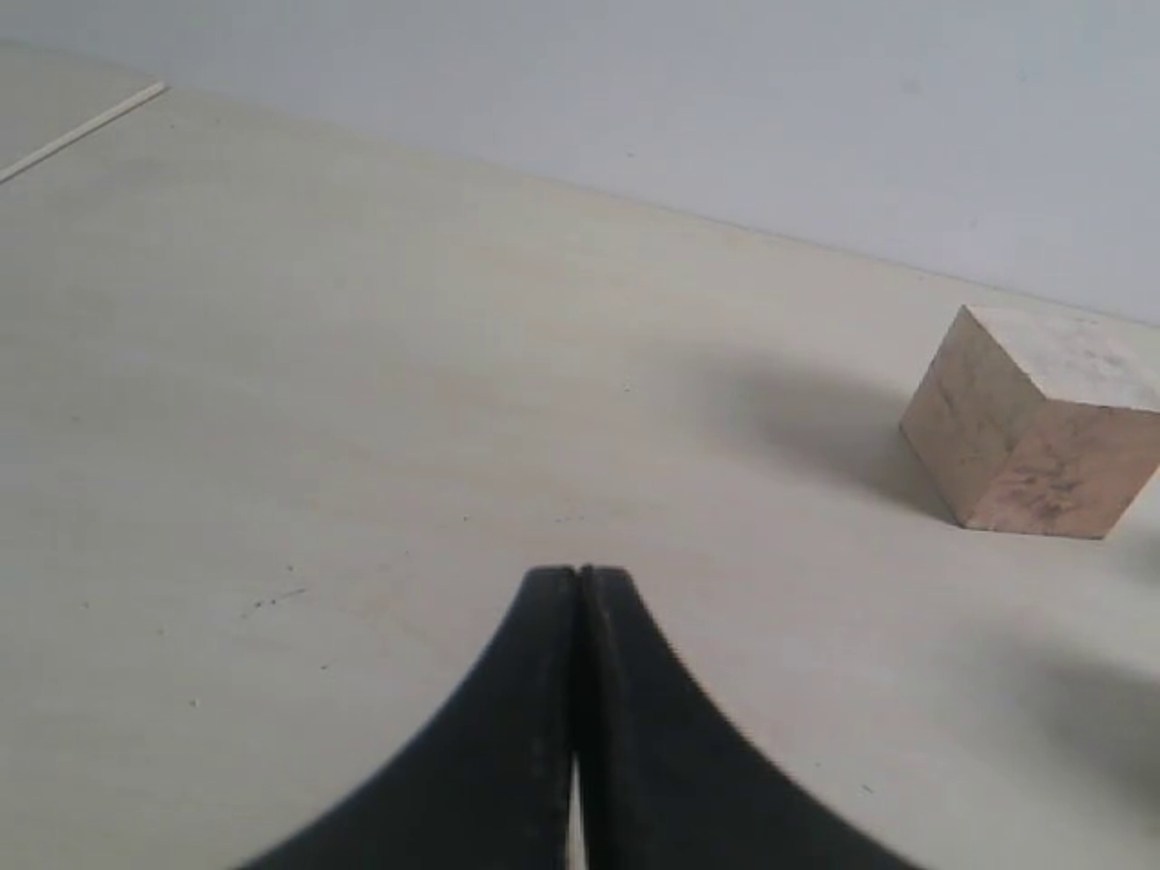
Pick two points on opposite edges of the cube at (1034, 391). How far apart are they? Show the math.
True span ≈ 10.3 cm
Edges: (1022, 532), (1042, 313)
Span in pixels = √((1042 - 1022)² + (532 - 313)²) = 220 px
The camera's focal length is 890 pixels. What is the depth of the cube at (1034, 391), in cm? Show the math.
Depth = focal length × true span / span in pixels = 890 × 10.3 / 220 = 41.7 cm
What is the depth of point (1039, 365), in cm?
38.9
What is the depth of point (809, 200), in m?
0.656
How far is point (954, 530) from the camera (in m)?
0.414
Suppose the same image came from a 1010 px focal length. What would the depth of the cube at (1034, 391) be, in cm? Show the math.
Depth = focal length × true span / span in pixels = 1010 × 10.3 / 220 = 47.3 cm
